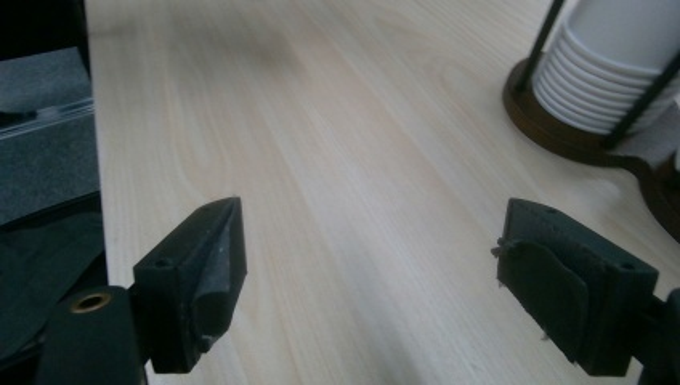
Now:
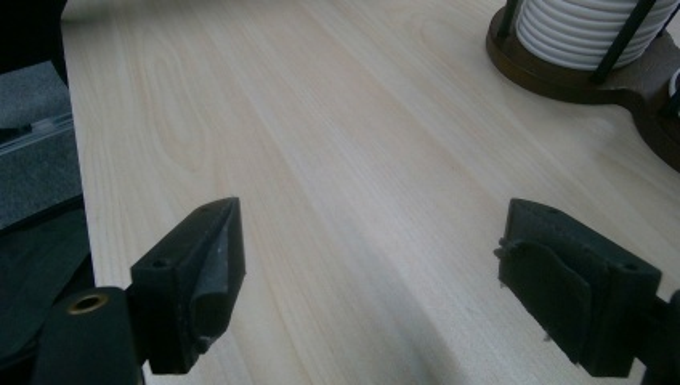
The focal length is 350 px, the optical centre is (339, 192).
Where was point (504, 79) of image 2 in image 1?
[518, 132]
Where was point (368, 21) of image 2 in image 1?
[389, 59]
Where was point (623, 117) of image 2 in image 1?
[629, 183]
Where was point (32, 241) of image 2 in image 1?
[40, 244]
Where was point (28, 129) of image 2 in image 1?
[32, 115]
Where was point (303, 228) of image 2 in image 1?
[318, 268]
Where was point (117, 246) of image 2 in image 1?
hidden
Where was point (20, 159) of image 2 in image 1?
[22, 145]
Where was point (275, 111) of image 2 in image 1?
[295, 144]
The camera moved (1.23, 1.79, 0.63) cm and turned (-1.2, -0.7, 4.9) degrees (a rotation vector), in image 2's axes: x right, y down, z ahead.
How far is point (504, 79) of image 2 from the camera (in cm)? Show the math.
Same point in image 1: (518, 132)
Lens distortion: small
Corrected for the turn = (518, 132) rotated by (1.2, 0.7, -4.9) degrees = (518, 109)
Shift in y = 109 - 79 = 30 px
Pixels from centre = 109 - 192 = -83 px
Depth = (focal length · move down - pixels from centre · move ahead) / shift = (350 · 1.79 - (-83) · 0.63) / 30 = (626.5 - (-52.29)) / 30 = 678.79 / 30 = 22.6 cm
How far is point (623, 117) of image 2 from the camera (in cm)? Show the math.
Same point in image 1: (629, 183)
Lens distortion: small
Corrected for the turn = (629, 183) rotated by (1.2, 0.7, -4.9) degrees = (635, 150)
Shift in y = 150 - 117 = 33 px
Pixels from centre = 150 - 192 = -42 px
Depth = (focal length · move down - pixels from centre · move ahead) / shift = (350 · 1.79 - (-42) · 0.63) / 33 = (626.5 - (-26.46)) / 33 = 652.96 / 33 = 19.8 cm
